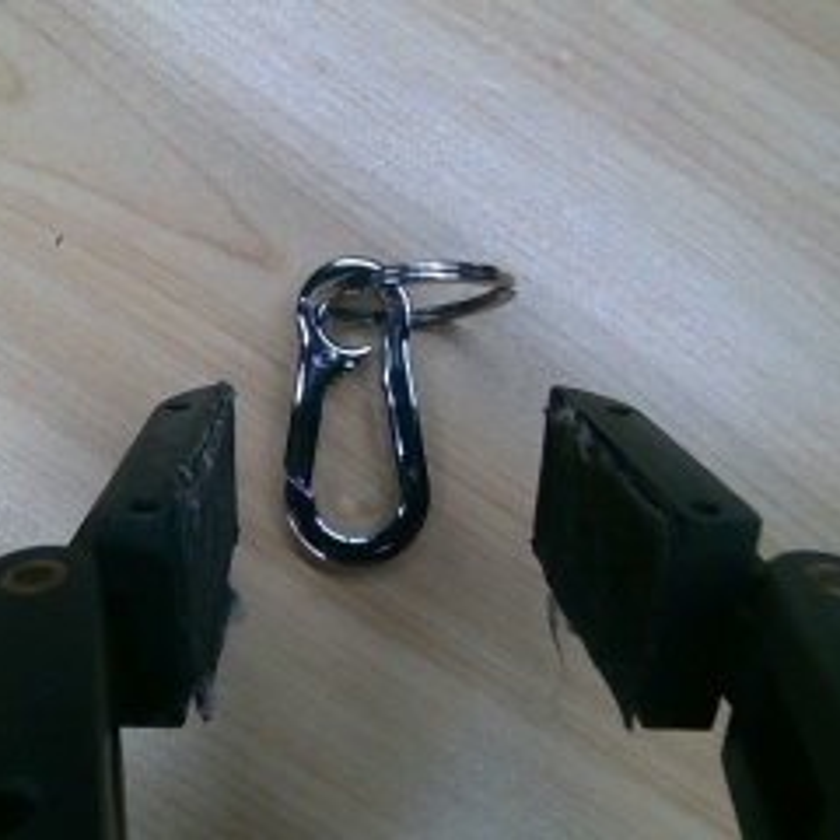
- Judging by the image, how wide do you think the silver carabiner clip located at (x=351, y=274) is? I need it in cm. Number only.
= 2.0
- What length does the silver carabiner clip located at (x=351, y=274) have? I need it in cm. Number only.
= 4.9
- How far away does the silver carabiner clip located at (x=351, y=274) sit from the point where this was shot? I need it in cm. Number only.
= 12.3
